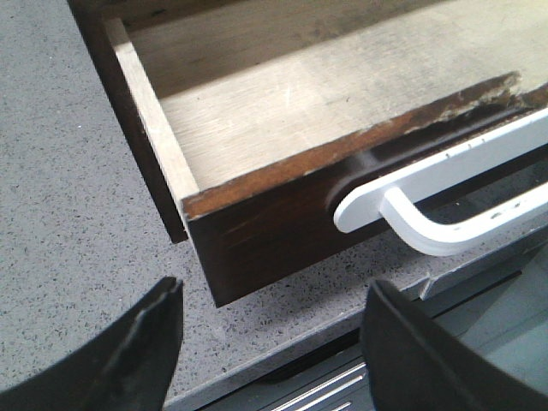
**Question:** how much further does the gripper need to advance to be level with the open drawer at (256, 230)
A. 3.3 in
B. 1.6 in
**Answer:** B

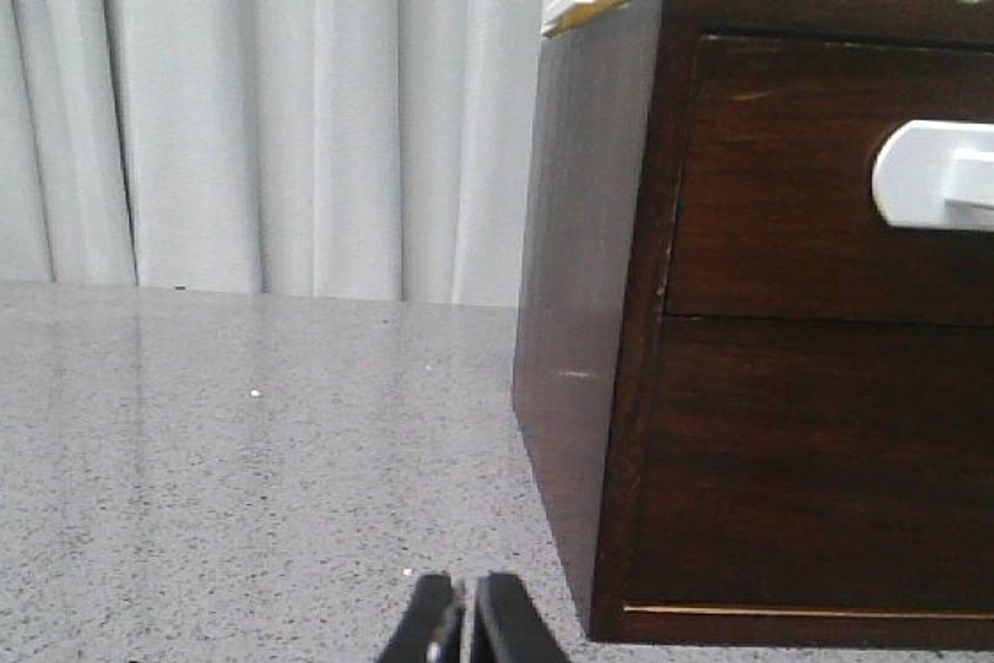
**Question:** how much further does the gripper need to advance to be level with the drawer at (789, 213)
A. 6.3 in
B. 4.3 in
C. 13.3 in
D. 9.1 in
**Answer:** A

